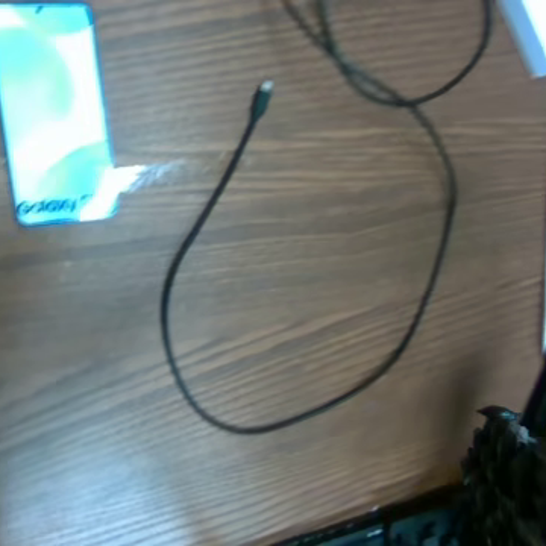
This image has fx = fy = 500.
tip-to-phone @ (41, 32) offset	12 cm left, 7 cm up, 32 cm forward.
